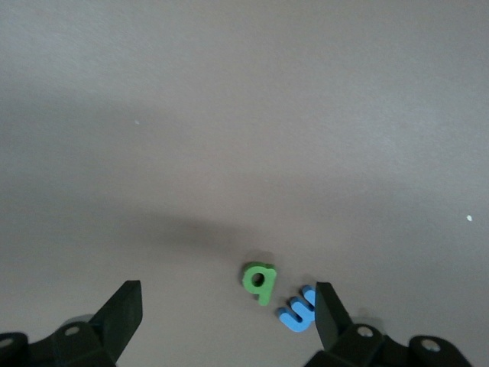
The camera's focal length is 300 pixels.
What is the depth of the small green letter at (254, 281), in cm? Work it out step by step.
Real span ≈ 2.4 cm
Edge pixels: (242, 279), (273, 286)
Span in the image = √((273 − 242)² + (286 − 279)²) = 32 px
Distance = focal length × real span / span in the image = 300 × 2.4 / 32 = 22.5 cm
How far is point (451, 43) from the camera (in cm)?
20.1
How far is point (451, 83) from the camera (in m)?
0.21
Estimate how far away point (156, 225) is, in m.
0.22
